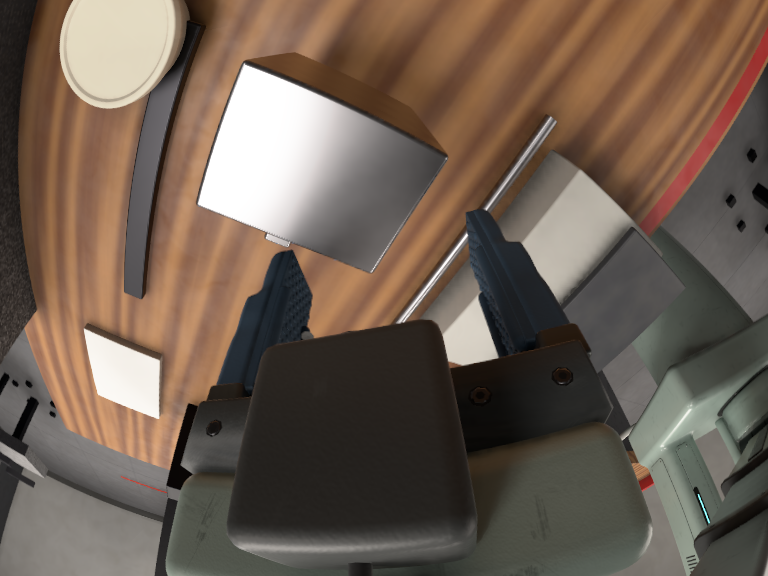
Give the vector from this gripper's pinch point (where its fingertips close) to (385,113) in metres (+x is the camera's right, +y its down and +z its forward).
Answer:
(0.001, -0.052, -0.035)

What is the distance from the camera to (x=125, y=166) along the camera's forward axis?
24.2 cm

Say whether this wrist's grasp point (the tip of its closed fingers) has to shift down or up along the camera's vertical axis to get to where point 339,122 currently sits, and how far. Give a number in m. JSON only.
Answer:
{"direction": "up", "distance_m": 0.041}

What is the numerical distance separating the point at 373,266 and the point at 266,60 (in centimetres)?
9.3

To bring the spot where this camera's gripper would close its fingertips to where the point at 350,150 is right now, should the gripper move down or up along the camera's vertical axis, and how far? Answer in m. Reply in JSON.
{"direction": "up", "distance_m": 0.033}

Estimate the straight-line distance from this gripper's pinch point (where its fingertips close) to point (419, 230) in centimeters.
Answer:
16.0

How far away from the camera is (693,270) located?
56.0 cm

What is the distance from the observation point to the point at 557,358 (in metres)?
0.068

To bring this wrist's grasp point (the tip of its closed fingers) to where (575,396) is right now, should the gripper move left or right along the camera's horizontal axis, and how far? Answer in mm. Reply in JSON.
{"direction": "right", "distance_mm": 38}

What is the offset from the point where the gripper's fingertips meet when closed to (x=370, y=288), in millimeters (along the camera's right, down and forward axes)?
(-13, 15, 191)

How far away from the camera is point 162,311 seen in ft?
1.143

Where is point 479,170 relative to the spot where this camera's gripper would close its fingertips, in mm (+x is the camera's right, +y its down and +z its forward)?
(80, -83, 119)

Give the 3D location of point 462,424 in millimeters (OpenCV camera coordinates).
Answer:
(15, 26, 63)

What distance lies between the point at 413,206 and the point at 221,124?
0.251ft

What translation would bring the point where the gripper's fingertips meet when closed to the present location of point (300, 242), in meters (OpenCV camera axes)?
(-0.033, -0.004, -0.020)

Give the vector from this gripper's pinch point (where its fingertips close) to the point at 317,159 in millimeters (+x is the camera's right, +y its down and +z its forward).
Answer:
(-23, -30, -41)

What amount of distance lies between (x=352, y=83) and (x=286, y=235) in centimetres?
8.6

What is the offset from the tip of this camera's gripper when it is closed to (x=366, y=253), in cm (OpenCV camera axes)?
(-0.7, 0.1, -1.5)

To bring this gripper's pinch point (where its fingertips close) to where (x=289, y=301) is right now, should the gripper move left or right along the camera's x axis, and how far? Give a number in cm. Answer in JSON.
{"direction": "left", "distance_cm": 3.7}

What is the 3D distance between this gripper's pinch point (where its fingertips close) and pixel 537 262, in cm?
17.7
